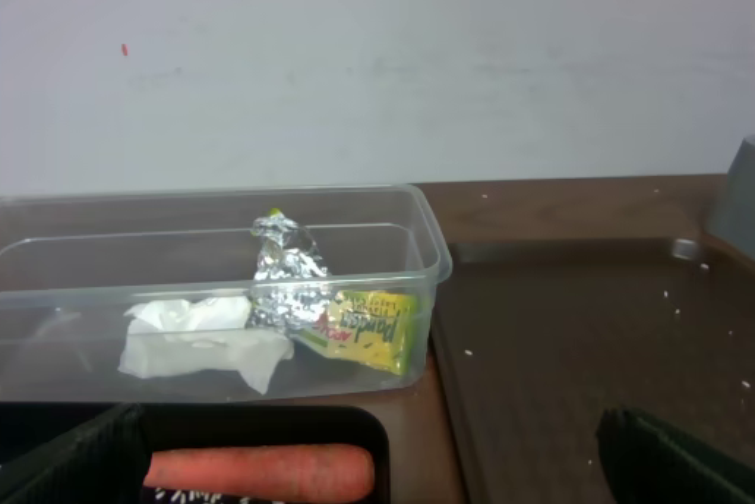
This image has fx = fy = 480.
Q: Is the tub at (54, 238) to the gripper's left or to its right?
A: left
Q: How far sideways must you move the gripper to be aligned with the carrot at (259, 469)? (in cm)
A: left by 6.2 centimetres
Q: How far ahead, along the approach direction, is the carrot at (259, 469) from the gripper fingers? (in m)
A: approx. 0.102 metres
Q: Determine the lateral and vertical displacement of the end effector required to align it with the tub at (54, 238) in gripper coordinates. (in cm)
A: left by 24.9 centimetres; down by 7.0 centimetres
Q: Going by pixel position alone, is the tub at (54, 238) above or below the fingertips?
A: above
